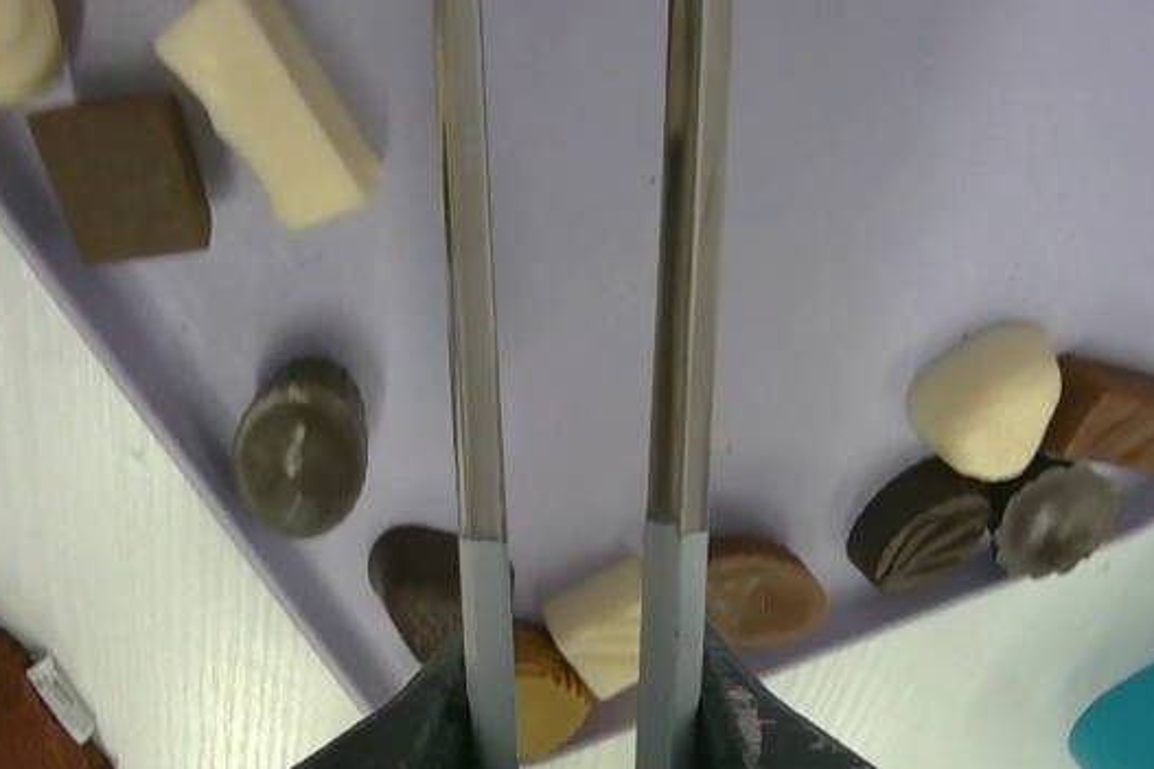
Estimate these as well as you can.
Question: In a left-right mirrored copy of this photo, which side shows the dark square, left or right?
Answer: Right.

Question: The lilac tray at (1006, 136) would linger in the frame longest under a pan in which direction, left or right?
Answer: Right.

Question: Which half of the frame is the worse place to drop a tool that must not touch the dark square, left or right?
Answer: Left.

